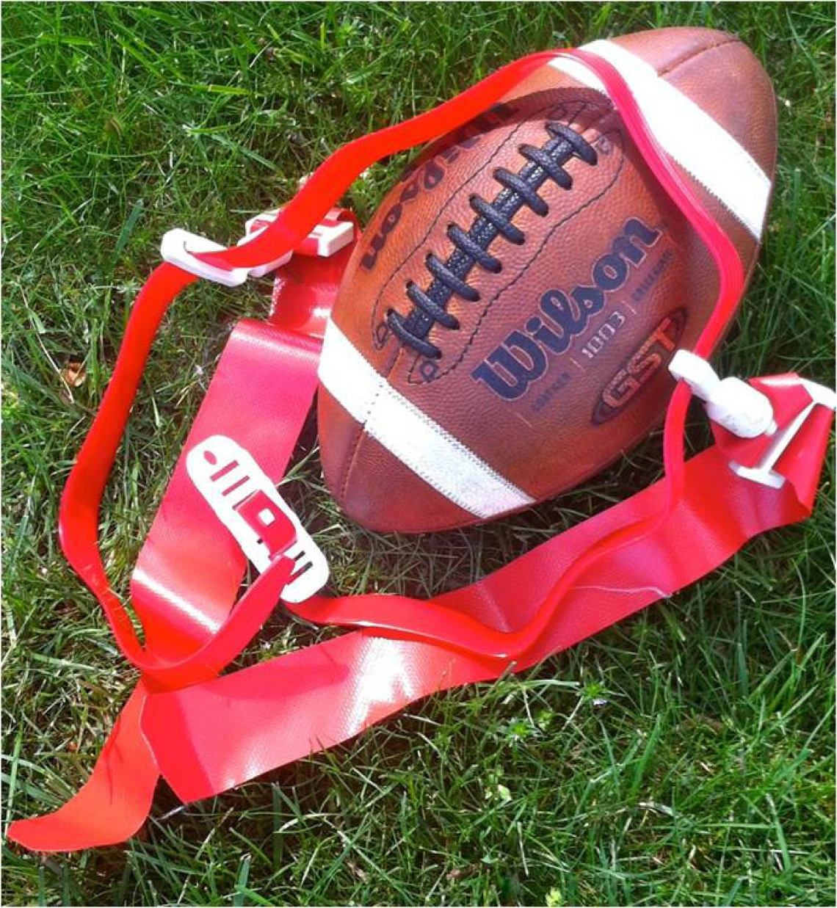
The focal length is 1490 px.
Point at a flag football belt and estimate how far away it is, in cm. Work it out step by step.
Position in the image: (288, 558)
Opposite edges: (8, 832), (739, 291)
Span in pixels = sqrt((739 - 8)^2 + (832 - 291)^2) = 909 px
True span: about 42.9 cm
Distance = focal length * true span / span in pixels = 1490 * 42.9 / 909 = 70.3 cm
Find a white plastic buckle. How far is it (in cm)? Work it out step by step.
Position in the image: (255, 513)
Opposite edges: (199, 444), (319, 589)
Span in pixels = sqrt((319 - 199)^2 + (589 - 444)^2) = 188 px
True span: about 9.0 cm
Distance = focal length * true span / span in pixels = 1490 * 9.0 / 188 = 71.3 cm
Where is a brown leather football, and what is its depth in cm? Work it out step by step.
Position in the image: (537, 286)
Opposite edges: (352, 514), (740, 42)
Span in pixels = sqrt((740 - 352)^2 + (514 - 42)^2) = 611 px
True span: about 26.2 cm
Distance = focal length * true span / span in pixels = 1490 * 26.2 / 611 = 63.9 cm
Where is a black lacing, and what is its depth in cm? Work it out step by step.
Position in the image: (487, 235)
Opposite edges: (401, 340), (574, 130)
Span in pixels = sqrt((574 - 401)^2 + (340 - 130)^2) = 272 px
True span: about 11.5 cm
Distance = focal length * true span / span in pixels = 1490 * 11.5 / 272 = 63.0 cm
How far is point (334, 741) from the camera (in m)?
0.693
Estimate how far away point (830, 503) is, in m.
0.714
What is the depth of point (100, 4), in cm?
77.2
